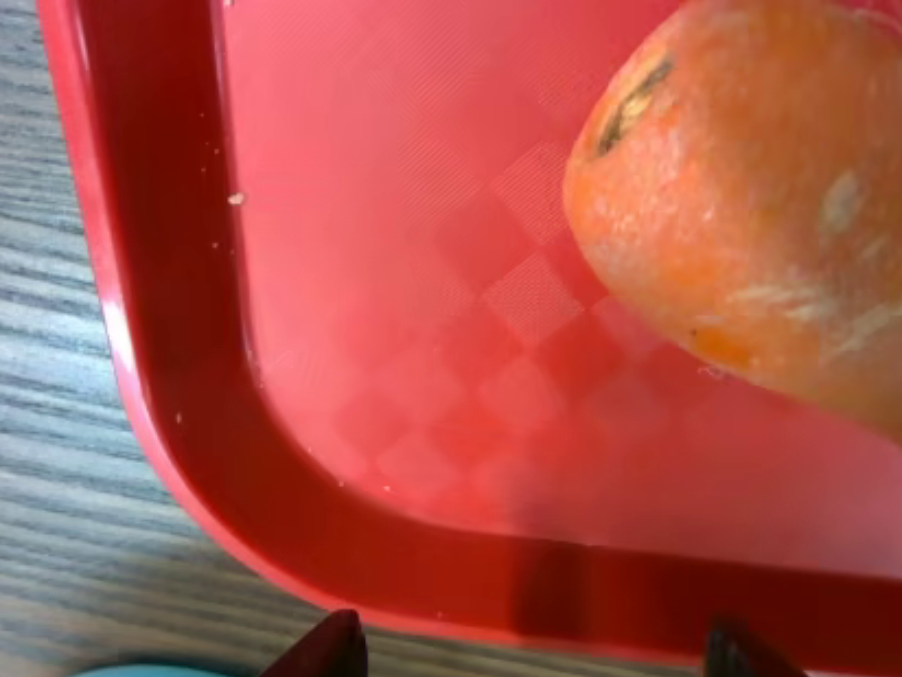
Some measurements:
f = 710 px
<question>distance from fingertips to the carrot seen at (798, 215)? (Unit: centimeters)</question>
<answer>6.3 centimeters away.</answer>
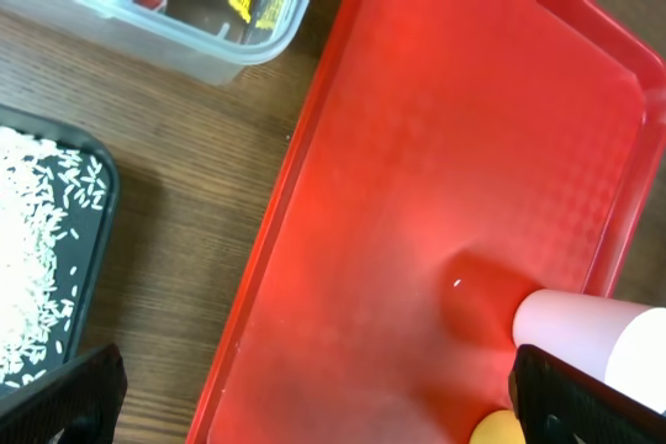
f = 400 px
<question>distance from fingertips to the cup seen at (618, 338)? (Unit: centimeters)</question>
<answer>22.8 centimeters away.</answer>
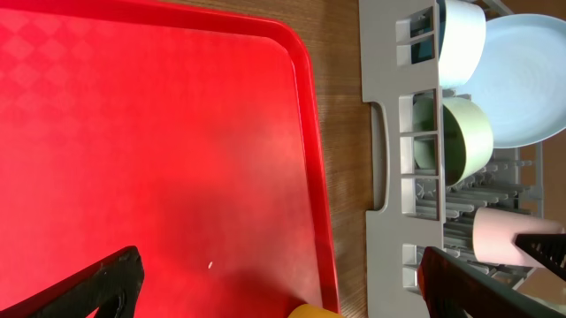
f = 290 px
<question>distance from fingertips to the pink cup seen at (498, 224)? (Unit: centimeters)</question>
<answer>40.5 centimeters away.</answer>
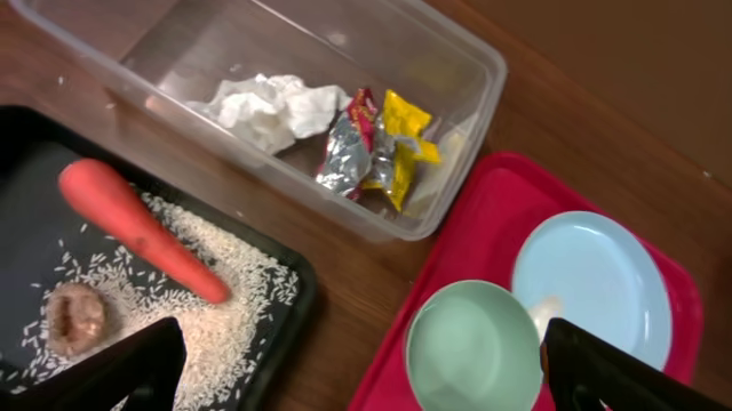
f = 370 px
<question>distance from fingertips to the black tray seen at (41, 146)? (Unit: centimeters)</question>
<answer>34.3 centimeters away.</answer>
